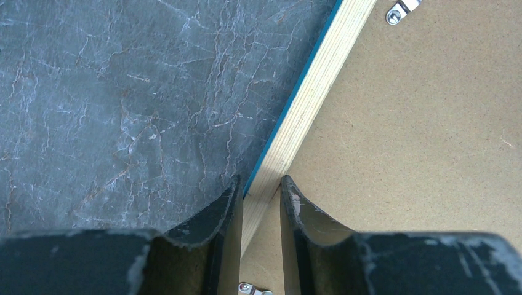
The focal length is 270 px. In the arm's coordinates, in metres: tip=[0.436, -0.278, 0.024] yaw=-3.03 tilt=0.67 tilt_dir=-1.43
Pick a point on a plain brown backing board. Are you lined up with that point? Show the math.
Plain brown backing board: pixel (407, 165)
Going straight down, the gripper lands at: (261, 181)
Error right in the picture: about 0.083 m
Error up in the picture: about 0.008 m
Picture right, in the arm's axes = (cos(yaw), sin(yaw)) = (cos(-3.03), sin(-3.03)) = (-0.994, -0.111)
Picture up, in the arm's axes = (-sin(yaw), cos(yaw)) = (0.111, -0.994)
Move = error right * picture right + error up * picture up = 0.083 * (-0.994, -0.111) + 0.008 * (0.111, -0.994) = (-0.082, -0.017) m
Goal = tip + move = (0.436, -0.278) + (-0.082, -0.017) = (0.354, -0.295) m
Length of the move = sqrt((-0.082)^2 + (-0.017)^2) = 0.084 m
Lined up (within 0.02 m)? 0.084 >= 0.02, so no
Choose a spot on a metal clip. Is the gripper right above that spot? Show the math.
Metal clip: pixel (392, 19)
Going straight down, the gripper lands at: (261, 181)
Error right in the picture: about 0.067 m
Error up in the picture: about 0.085 m
Picture right, in the arm's axes = (cos(yaw), sin(yaw)) = (cos(-3.03), sin(-3.03)) = (-0.994, -0.111)
Picture up, in the arm's axes = (-sin(yaw), cos(yaw)) = (0.111, -0.994)
Move = error right * picture right + error up * picture up = 0.067 * (-0.994, -0.111) + 0.085 * (0.111, -0.994) = (-0.057, -0.092) m
Goal = tip + move = (0.436, -0.278) + (-0.057, -0.092) = (0.379, -0.370) m
Length of the move = sqrt((-0.057)^2 + (-0.092)^2) = 0.108 m
Lined up (within 0.02 m)? 0.108 >= 0.02, so no
